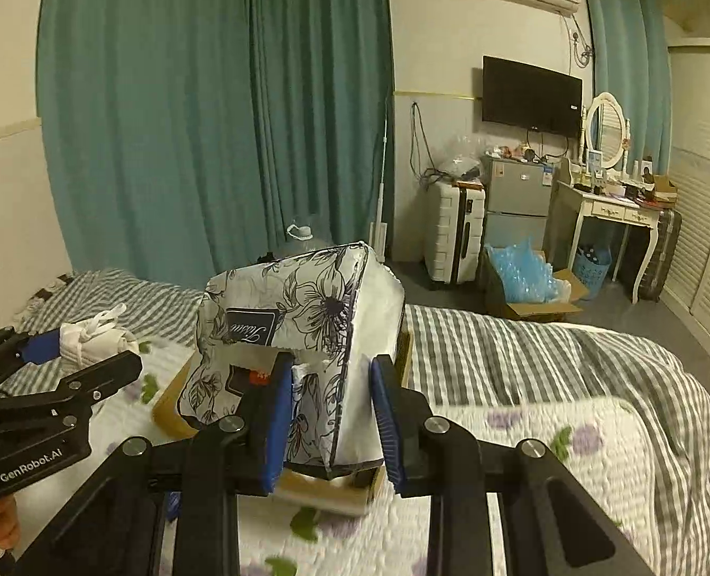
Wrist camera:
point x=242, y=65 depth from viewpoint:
5.2 ft
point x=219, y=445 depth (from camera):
0.2 ft
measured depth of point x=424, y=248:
7.1 ft
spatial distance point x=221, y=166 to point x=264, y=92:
2.2 ft
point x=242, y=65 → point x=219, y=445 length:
7.2 ft
